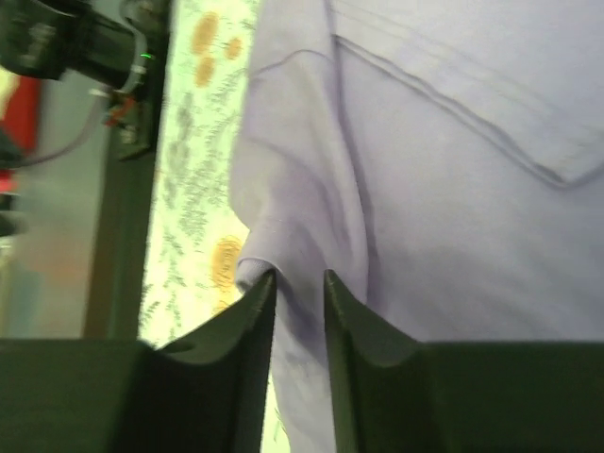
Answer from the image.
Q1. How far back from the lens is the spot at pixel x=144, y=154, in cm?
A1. 37.5 cm

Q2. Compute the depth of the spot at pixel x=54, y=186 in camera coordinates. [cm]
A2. 54.5 cm

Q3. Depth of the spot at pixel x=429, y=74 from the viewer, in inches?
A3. 7.2 in

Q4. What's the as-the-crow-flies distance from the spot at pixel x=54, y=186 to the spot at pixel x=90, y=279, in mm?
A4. 220 mm

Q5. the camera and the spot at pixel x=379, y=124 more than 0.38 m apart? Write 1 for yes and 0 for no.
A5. 0

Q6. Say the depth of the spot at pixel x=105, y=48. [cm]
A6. 35.0 cm

